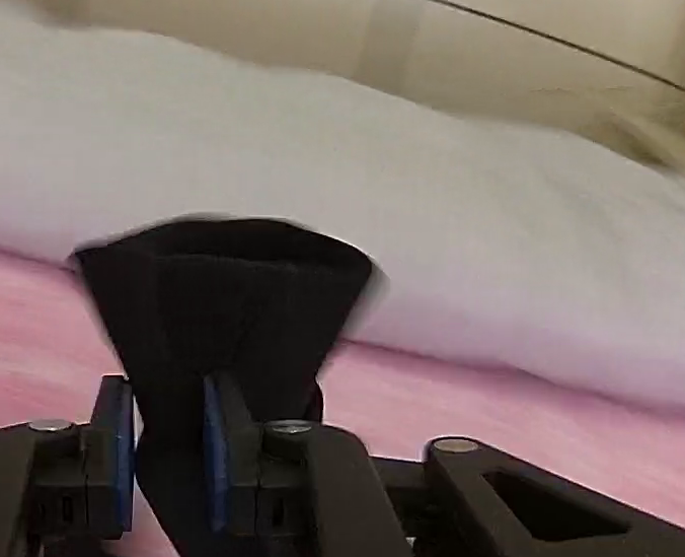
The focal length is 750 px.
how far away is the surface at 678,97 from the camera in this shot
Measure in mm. Roughly 1875 millimetres from the viewpoint.
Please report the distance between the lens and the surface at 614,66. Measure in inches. That's 72.5 inches.
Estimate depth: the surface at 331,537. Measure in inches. I'd estimate 3.0 inches.
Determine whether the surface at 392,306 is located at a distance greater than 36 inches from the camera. nope
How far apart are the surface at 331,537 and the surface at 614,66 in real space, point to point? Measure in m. ~1.988 metres
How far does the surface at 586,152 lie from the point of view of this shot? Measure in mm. That's 854 millimetres.
